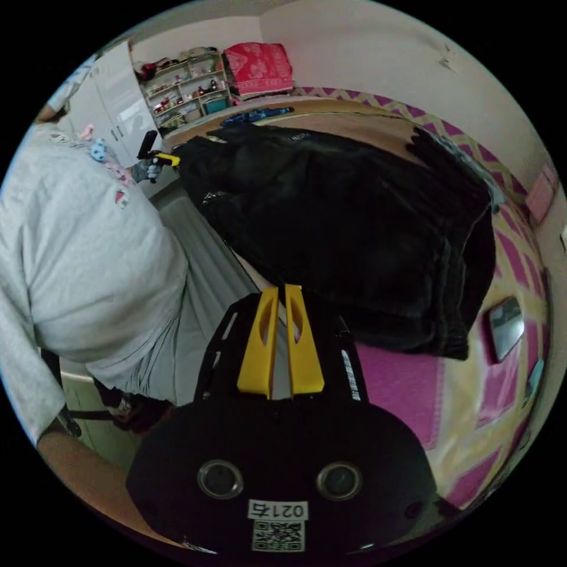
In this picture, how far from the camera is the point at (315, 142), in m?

about 0.451 m

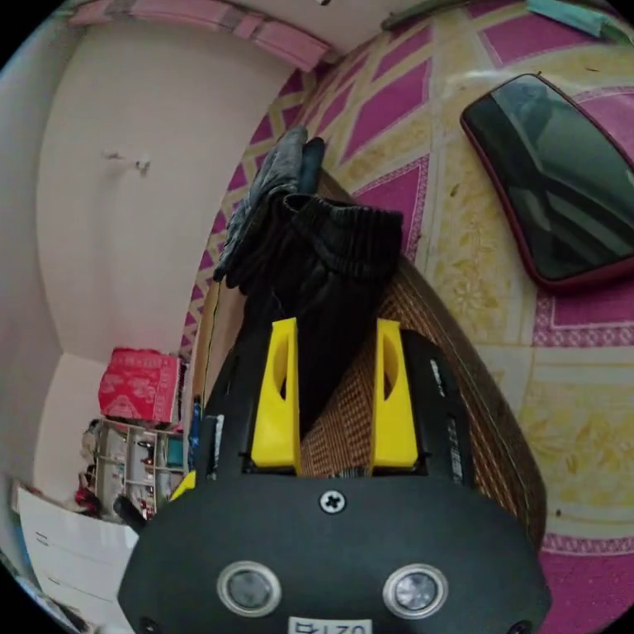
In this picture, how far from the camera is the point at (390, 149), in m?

about 0.302 m

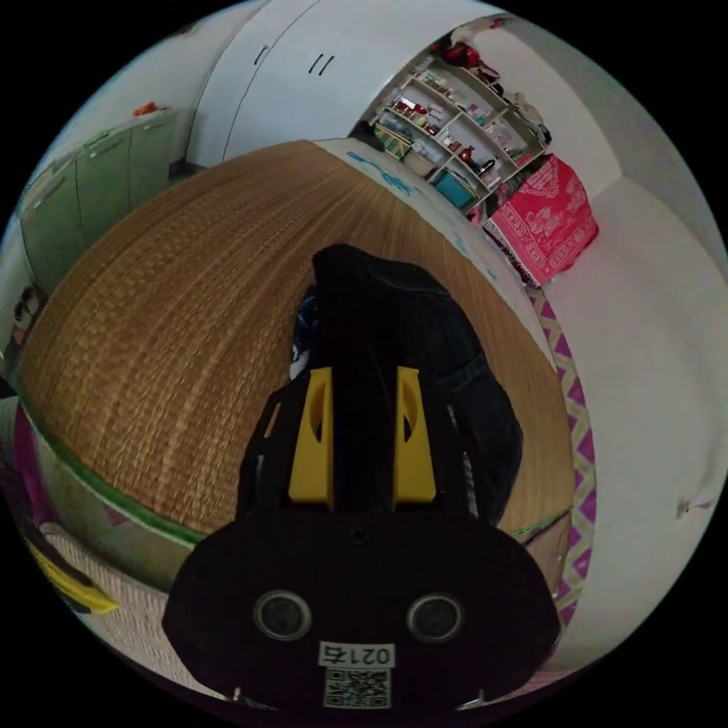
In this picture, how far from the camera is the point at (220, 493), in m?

about 0.199 m

